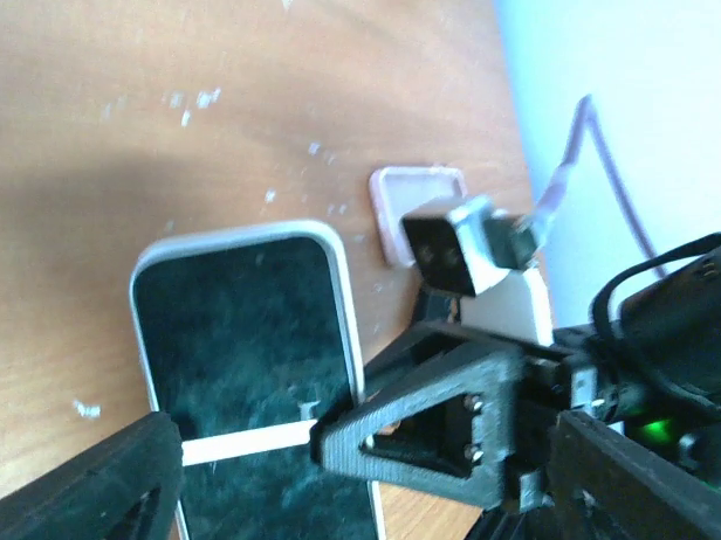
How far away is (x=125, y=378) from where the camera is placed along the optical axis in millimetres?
180

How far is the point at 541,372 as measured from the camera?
185mm

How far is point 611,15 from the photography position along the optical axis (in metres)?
0.643

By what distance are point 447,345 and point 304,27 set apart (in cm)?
23.1

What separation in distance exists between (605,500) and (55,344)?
6.84 inches

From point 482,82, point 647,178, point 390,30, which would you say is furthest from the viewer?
point 647,178

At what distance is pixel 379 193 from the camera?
0.334 meters

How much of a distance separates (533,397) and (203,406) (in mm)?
130

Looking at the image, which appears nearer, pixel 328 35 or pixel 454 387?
pixel 454 387

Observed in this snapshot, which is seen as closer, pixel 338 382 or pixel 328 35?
pixel 338 382

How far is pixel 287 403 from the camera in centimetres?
16.8

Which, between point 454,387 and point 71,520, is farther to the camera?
point 454,387

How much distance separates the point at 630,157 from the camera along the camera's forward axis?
2.118 ft

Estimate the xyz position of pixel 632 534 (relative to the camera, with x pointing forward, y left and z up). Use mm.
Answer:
(67, -41, -40)

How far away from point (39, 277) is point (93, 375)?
0.041 meters

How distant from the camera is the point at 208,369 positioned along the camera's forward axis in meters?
0.158

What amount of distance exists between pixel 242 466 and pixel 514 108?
671mm

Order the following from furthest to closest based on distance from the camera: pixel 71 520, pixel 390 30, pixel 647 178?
pixel 647 178 → pixel 390 30 → pixel 71 520

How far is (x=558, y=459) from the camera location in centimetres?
9.1

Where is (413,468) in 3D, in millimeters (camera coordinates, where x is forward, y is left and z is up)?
(180, -21, -79)

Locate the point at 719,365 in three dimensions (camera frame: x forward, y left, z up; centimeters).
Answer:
(19.2, -15.2, -4.0)

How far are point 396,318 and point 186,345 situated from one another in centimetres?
20.8

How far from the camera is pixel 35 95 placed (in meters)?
0.169
